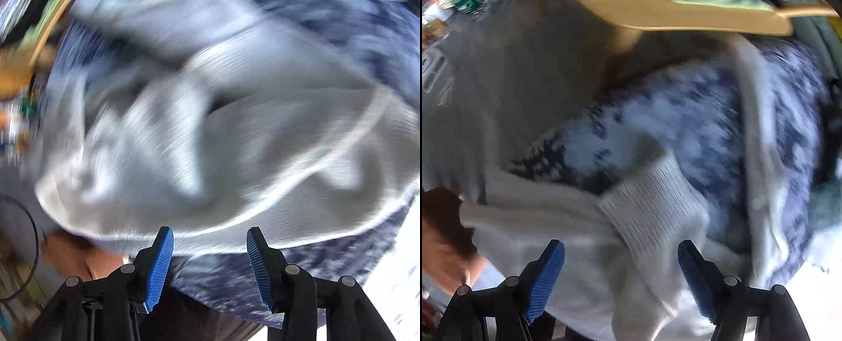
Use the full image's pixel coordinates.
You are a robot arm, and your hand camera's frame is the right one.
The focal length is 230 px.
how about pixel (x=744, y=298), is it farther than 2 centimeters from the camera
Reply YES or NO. YES
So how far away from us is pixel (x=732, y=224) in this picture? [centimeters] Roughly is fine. Pixel (x=732, y=224) lies at roughly 23 centimeters from the camera.
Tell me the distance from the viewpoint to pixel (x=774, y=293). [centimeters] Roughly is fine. Pixel (x=774, y=293) has a depth from the camera of 6 centimeters.
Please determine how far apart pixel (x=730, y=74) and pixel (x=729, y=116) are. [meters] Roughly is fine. The actual distance between pixel (x=730, y=74) and pixel (x=729, y=116) is close to 0.05 meters.
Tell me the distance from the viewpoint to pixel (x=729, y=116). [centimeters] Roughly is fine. In this image, the depth of pixel (x=729, y=116) is roughly 21 centimeters.
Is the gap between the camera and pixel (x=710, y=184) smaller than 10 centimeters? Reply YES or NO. NO
